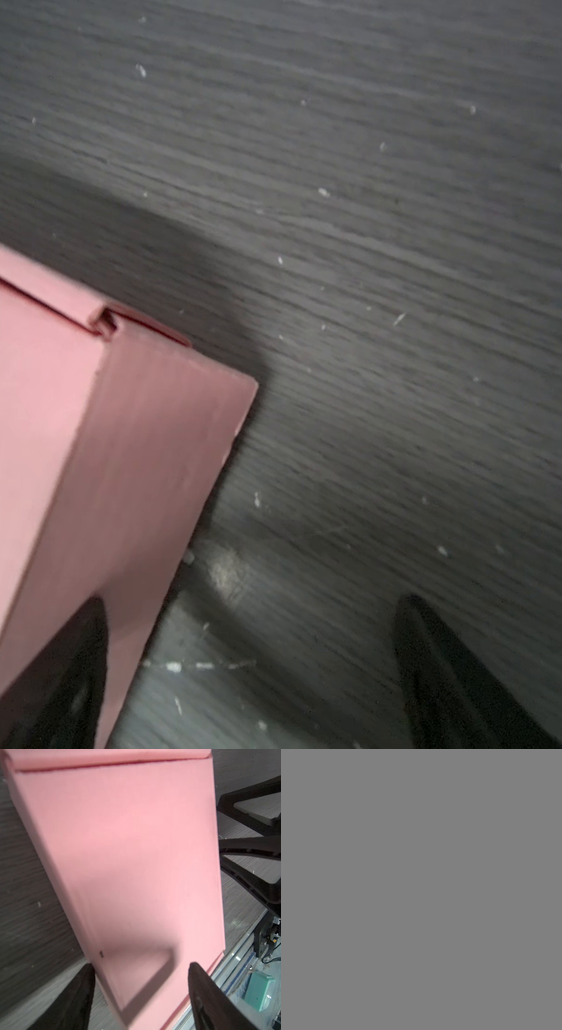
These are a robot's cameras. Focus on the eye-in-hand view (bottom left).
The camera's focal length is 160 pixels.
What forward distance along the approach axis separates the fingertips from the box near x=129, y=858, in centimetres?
0.8 cm forward.

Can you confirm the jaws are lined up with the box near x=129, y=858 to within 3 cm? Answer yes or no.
no

